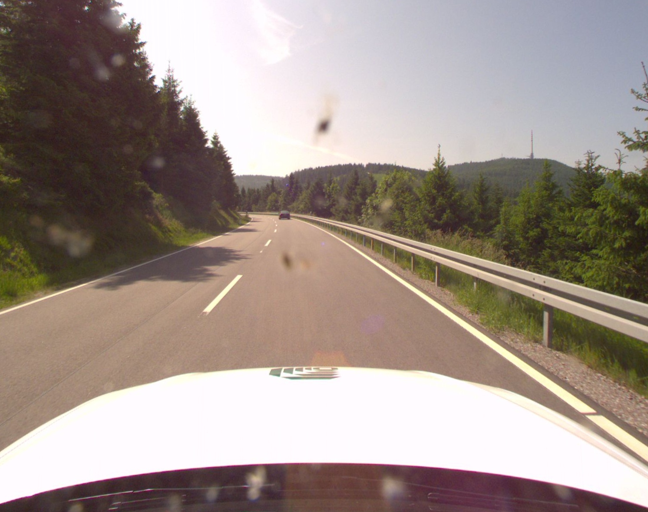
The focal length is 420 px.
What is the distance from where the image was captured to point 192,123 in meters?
37.5

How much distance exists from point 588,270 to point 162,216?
2404cm

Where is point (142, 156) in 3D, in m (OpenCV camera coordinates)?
(-9.18, -4.91, 20.20)

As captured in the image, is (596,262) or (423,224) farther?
(423,224)

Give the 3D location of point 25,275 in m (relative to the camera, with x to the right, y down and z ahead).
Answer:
(-8.02, 0.51, 10.90)

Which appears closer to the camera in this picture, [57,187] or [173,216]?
[57,187]

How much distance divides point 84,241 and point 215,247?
17.9 feet

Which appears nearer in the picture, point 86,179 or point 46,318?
point 46,318

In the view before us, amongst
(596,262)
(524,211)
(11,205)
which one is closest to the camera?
(596,262)

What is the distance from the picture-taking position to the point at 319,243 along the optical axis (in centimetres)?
1930

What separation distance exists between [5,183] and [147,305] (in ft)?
31.1

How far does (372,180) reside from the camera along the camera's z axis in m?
71.1

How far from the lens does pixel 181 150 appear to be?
36821mm

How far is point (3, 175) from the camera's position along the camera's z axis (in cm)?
1373

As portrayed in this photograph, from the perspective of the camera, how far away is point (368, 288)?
8269mm

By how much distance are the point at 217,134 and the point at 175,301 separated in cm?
6547

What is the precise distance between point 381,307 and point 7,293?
7.37 metres

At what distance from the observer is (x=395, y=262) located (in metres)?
13.1

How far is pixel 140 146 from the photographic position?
19963mm

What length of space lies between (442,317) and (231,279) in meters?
5.07

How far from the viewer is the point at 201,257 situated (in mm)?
14759

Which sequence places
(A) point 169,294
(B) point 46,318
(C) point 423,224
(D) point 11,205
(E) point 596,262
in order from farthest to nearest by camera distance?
(C) point 423,224 > (D) point 11,205 > (E) point 596,262 > (A) point 169,294 > (B) point 46,318

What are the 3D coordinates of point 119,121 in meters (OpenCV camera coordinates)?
(-9.42, -6.03, 18.14)
